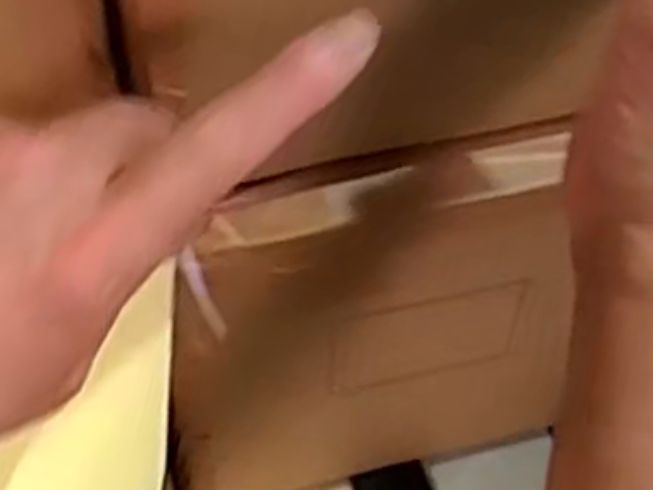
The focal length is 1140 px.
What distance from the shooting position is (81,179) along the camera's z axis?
26.5 centimetres

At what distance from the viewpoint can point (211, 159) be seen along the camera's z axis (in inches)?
10.60

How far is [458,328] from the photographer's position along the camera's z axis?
54.2cm

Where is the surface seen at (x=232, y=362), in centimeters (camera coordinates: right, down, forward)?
(-4.2, 5.2, 50.0)

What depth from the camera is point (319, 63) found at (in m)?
0.28

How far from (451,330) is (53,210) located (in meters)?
0.31

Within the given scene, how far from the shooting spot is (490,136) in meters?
0.45

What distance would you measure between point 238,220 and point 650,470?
0.20 metres

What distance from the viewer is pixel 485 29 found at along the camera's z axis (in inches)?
15.48

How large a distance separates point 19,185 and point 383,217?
0.740 ft

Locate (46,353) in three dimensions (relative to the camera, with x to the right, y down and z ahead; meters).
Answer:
(-0.066, 0.026, 0.265)

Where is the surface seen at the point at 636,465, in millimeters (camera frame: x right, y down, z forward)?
(80, 57, 297)

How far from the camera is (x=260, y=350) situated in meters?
0.50

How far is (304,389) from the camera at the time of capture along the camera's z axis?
1.794 ft

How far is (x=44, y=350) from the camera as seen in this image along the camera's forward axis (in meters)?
0.26
